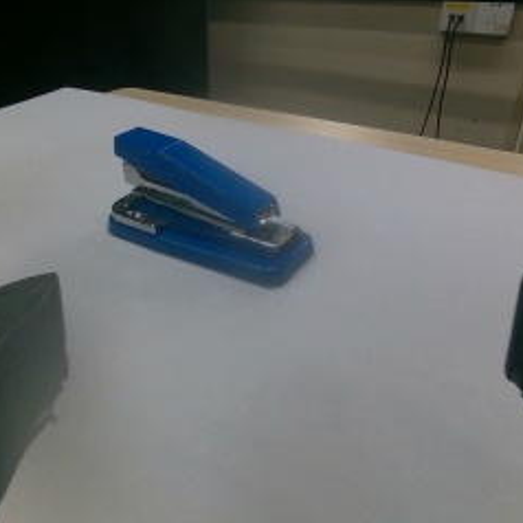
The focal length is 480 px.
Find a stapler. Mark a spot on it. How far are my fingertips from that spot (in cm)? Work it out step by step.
Where the fingertips would meet: at (281, 286), depth ≈ 11.2 cm
Stapler: at (196, 214), depth ≈ 28.8 cm
Forward = object depth - fingertip depth = 28.8 - 11.2 = 17.6 cm
Right of the fingertips ≈ -3.7 cm
Down from the fingertips ≈ -3.3 cm
Total distance = sqrt(forward^2 + right^2 + down^2) = sqrt(17.6^2 + (-3.7)^2 + (-3.3)^2) = 18.3 cm
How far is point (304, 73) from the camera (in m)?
1.518
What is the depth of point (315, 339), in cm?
22.7
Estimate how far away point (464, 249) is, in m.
0.283
